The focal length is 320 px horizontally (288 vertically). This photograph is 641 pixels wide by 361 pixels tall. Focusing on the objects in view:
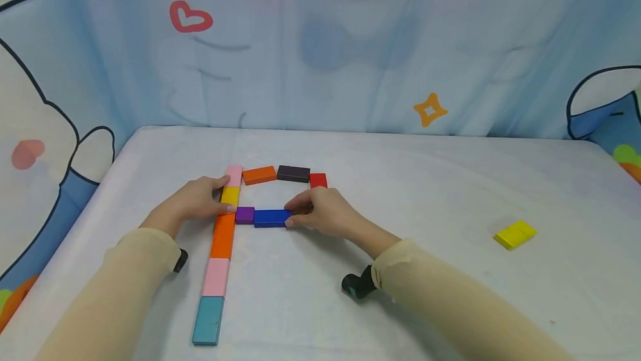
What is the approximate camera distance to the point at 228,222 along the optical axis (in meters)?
0.504

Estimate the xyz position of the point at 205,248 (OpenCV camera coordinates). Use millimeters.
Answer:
(-177, 117, 474)

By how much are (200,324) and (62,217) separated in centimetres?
29.6

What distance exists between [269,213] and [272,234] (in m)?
0.041

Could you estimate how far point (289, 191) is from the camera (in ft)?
1.858

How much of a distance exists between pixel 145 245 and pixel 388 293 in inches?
11.62

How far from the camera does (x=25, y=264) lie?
0.389 m

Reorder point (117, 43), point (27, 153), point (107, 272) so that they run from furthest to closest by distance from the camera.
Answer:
point (117, 43), point (27, 153), point (107, 272)

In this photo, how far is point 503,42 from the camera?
55.3 centimetres

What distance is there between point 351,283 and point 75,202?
46.8cm

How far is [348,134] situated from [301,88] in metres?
0.154

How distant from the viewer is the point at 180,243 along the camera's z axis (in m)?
0.486

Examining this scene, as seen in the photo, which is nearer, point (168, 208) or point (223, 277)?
point (168, 208)

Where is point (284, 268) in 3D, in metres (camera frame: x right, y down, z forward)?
(-0.055, 0.145, 0.470)

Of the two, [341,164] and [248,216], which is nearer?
[248,216]

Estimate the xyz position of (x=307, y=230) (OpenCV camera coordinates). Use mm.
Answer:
(-22, 89, 513)

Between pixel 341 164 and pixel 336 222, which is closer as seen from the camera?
pixel 336 222

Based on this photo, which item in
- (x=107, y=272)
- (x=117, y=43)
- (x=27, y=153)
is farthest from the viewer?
(x=117, y=43)

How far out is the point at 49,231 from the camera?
16.97 inches

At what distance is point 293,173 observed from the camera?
0.599 m

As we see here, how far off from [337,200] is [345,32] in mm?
313

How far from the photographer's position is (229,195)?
1.804ft

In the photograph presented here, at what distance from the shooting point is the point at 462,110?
2.232ft
